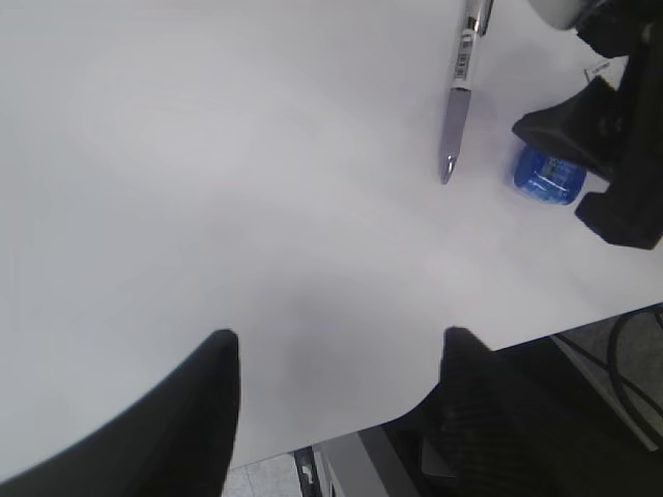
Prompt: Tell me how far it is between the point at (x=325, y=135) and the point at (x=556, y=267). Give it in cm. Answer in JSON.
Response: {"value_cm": 17.0}

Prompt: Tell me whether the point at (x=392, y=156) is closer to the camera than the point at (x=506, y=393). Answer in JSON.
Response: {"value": false}

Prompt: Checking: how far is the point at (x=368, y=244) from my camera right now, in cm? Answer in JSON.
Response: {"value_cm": 30.4}

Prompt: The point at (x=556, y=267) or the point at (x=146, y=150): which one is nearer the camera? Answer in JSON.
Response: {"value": "point at (x=146, y=150)"}

